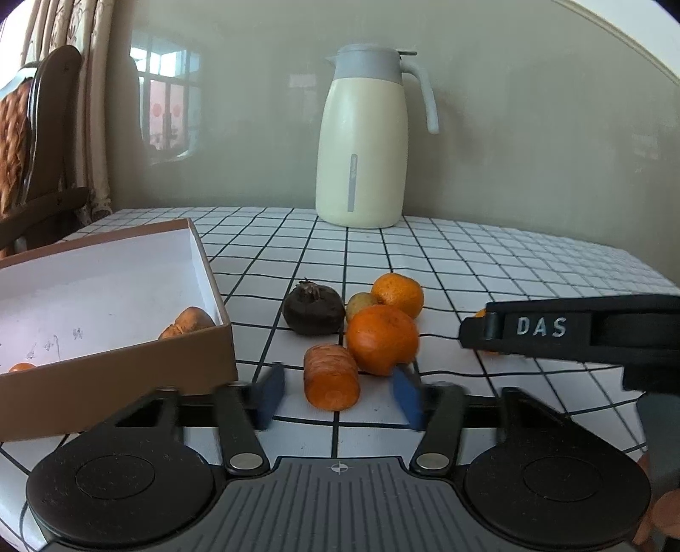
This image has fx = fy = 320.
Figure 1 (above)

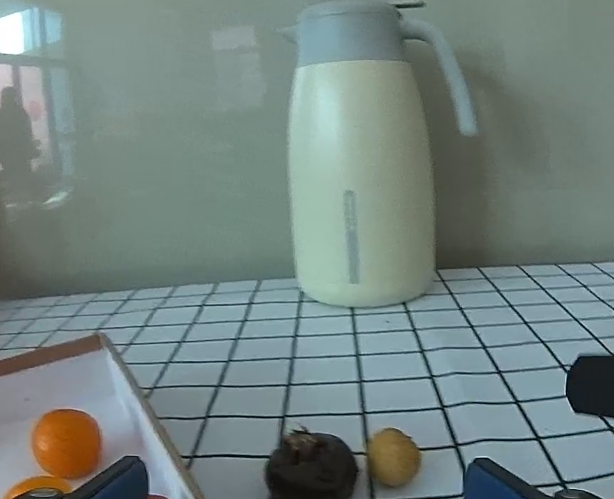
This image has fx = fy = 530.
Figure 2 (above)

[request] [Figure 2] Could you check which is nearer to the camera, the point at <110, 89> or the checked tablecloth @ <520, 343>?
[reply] the checked tablecloth @ <520, 343>
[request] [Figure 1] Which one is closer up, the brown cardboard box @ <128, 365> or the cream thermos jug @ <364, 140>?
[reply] the brown cardboard box
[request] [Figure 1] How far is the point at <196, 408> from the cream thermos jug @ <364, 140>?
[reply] 0.392 m
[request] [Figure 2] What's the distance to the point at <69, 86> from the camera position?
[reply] 0.568 m
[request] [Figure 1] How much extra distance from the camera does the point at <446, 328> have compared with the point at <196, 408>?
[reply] 0.148 m
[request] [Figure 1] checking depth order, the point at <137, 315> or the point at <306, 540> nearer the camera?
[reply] the point at <306, 540>
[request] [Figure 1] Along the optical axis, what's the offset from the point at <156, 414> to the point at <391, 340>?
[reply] 0.086 m
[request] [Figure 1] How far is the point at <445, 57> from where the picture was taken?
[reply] 0.426 m
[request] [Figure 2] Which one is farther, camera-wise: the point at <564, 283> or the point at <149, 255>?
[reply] the point at <149, 255>
